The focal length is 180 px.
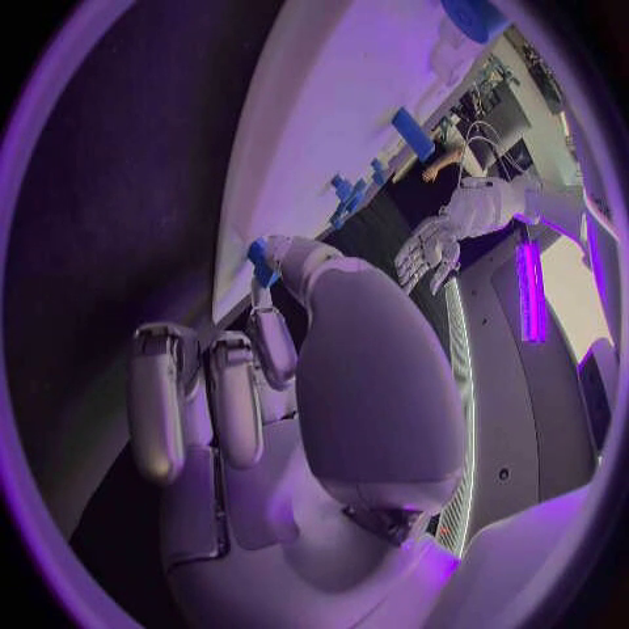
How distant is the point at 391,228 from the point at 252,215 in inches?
82.58

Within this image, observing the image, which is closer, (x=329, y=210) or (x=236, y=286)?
(x=236, y=286)

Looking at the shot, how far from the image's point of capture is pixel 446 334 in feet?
5.680

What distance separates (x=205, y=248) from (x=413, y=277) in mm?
402

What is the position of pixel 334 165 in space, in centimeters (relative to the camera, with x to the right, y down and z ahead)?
(1.7, -7.7, 9.9)

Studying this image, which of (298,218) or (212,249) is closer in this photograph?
(212,249)

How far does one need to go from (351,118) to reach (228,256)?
0.090 metres

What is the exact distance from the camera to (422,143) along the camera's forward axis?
91 millimetres

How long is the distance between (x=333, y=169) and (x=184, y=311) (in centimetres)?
13.0

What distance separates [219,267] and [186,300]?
0.032 m

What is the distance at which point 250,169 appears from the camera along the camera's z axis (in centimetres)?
5.5

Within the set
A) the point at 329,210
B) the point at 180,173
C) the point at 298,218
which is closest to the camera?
the point at 180,173

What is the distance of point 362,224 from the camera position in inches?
55.84

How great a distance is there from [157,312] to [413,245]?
43.5cm

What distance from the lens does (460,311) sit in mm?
1878

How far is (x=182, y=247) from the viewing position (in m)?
0.068

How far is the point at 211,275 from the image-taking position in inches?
4.41

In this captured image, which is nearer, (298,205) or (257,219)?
(257,219)

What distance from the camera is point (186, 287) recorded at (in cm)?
9.4

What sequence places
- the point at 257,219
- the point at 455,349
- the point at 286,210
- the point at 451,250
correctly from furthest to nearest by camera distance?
the point at 455,349 > the point at 451,250 > the point at 286,210 > the point at 257,219

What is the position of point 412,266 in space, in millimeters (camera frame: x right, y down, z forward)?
(233, -86, 354)

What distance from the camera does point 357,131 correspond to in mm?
79

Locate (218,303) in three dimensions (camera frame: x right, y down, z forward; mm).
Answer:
(-74, -7, 135)
